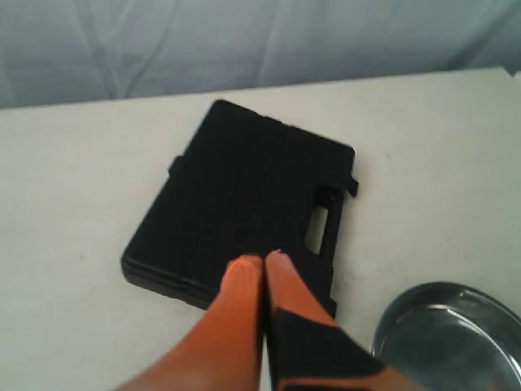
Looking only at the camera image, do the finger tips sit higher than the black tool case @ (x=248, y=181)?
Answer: no
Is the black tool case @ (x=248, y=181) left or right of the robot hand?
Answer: left
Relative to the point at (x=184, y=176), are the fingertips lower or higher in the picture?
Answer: lower
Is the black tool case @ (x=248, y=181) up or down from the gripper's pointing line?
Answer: down
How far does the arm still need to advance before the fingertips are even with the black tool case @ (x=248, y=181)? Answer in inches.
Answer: roughly 15.0 inches
